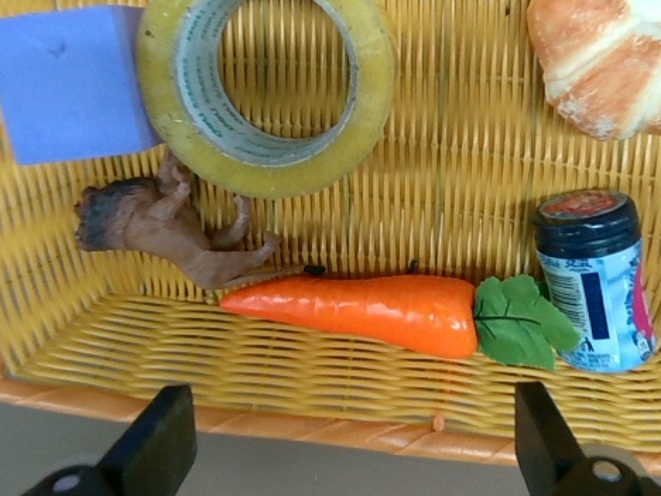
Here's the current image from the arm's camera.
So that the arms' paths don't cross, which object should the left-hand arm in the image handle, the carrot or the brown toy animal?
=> The brown toy animal
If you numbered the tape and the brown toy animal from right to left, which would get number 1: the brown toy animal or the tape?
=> The tape
